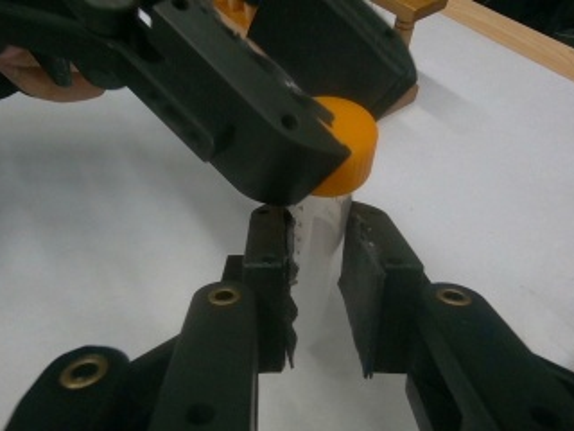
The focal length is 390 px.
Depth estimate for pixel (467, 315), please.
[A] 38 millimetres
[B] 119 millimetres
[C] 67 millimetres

C

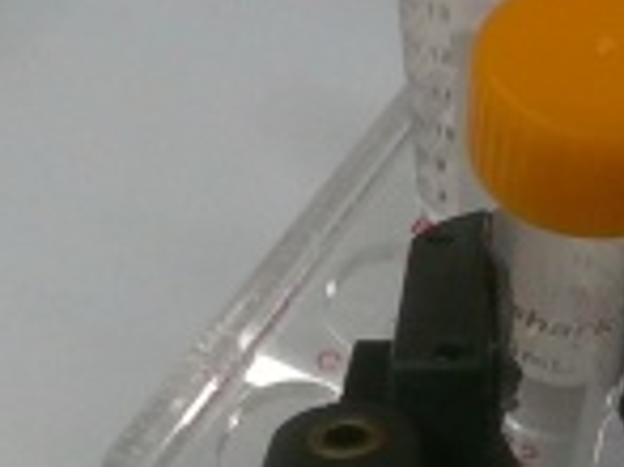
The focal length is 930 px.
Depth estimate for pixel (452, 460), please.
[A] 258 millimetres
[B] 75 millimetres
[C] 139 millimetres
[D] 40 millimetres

B

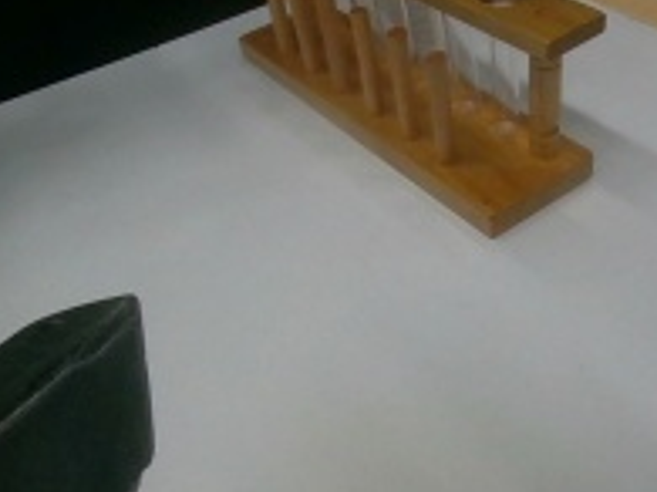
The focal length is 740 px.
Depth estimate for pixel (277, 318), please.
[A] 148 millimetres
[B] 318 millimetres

B

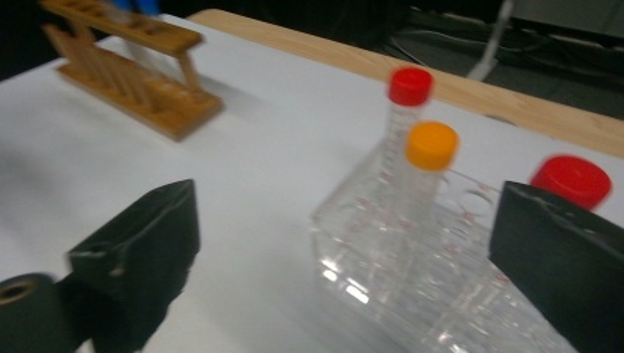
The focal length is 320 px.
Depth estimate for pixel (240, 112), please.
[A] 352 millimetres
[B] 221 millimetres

A

